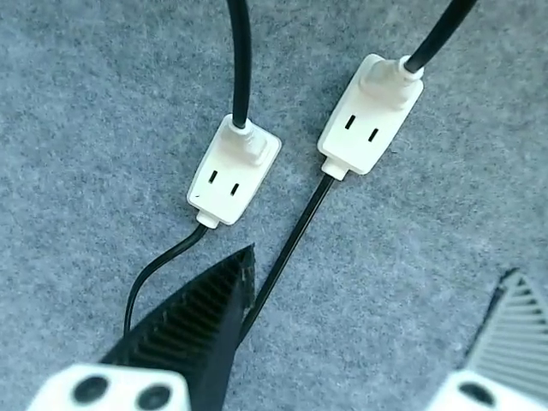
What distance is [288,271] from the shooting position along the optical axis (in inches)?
7.94

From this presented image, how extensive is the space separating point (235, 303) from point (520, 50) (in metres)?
0.170

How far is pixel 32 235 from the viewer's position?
8.30 inches

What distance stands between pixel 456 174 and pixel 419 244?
3.8 cm

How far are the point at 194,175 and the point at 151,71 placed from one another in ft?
0.190

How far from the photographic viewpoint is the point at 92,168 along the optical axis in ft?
0.663

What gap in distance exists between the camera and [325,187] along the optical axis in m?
0.190

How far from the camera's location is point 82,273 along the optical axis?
21.3cm

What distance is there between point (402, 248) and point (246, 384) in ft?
0.373

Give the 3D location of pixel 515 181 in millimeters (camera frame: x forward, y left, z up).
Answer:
(185, -116, 12)

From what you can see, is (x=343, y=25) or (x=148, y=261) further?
(x=148, y=261)

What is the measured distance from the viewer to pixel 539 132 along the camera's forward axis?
0.181 meters

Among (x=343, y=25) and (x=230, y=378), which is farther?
(x=230, y=378)

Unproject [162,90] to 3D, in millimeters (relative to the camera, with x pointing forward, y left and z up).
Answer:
(193, 55, 58)

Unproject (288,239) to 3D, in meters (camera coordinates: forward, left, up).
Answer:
(0.198, -0.008, -0.017)

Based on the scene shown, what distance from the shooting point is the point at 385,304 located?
0.201 meters

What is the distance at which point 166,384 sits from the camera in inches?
2.89

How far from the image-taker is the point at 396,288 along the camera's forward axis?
0.652 feet

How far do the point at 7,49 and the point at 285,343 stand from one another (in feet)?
0.687

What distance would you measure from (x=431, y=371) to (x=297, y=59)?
0.569 ft
